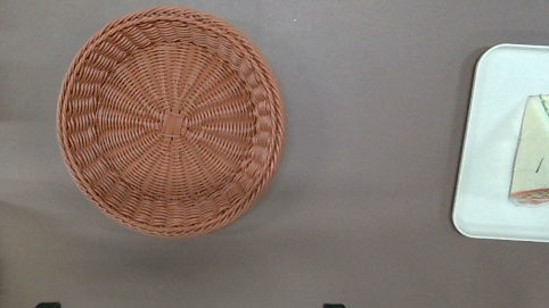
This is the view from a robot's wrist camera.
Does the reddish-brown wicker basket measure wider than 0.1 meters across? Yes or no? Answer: Yes
